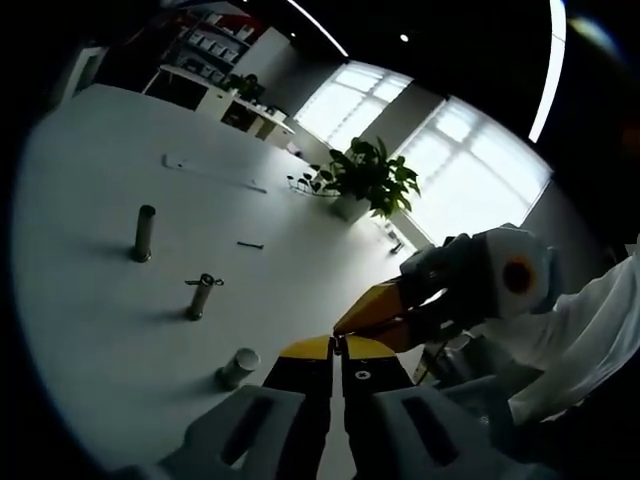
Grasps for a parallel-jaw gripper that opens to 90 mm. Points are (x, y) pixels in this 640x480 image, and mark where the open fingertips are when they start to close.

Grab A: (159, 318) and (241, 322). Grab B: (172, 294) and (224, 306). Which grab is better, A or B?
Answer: B

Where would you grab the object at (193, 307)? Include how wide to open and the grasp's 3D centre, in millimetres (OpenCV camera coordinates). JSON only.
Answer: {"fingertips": [[171, 297], [225, 297]], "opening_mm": 59, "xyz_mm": [-128, 51, 170]}

